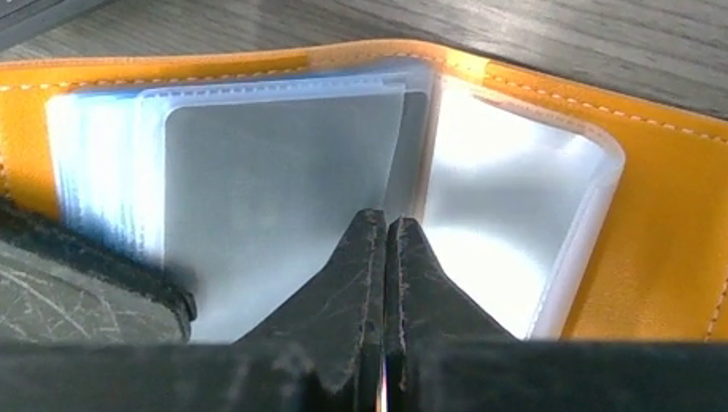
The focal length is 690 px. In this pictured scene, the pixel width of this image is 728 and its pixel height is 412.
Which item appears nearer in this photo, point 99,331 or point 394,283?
point 394,283

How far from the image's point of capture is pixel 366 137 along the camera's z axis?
13.8cm

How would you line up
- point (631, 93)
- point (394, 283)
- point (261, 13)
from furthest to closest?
point (261, 13)
point (631, 93)
point (394, 283)

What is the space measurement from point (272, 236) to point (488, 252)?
49 millimetres

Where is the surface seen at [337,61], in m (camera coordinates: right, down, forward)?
(-0.005, -0.031, 0.145)

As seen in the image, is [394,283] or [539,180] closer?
[394,283]

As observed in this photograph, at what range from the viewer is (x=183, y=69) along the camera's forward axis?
0.411 ft

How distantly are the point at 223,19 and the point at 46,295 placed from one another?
0.274 ft

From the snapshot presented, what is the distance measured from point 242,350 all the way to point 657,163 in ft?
0.357

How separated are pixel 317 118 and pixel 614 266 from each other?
66 millimetres

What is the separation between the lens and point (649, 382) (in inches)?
1.30

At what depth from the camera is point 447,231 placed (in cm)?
15.8

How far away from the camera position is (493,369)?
0.034 meters

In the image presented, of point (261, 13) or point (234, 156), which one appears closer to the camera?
point (234, 156)

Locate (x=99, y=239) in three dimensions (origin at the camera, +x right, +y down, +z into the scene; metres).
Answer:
(-0.048, 0.006, 0.128)

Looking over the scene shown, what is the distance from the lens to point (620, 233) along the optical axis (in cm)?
13.3

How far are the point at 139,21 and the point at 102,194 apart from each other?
90 millimetres

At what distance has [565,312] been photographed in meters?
0.147

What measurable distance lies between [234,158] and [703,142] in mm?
84

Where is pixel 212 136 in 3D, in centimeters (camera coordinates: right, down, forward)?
(-2.7, -1.3, 12.2)

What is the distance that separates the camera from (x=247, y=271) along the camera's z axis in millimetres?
139

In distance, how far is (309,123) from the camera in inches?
5.11

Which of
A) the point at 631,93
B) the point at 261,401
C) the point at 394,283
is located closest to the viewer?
the point at 261,401
